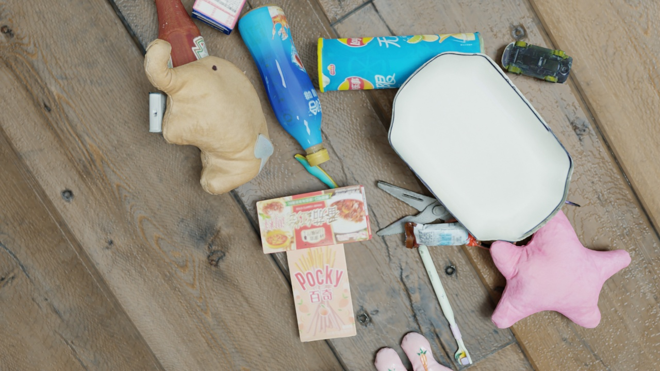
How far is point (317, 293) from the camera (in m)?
0.681
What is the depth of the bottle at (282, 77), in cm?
64.3
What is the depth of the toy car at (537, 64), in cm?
63.8
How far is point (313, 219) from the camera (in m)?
0.638
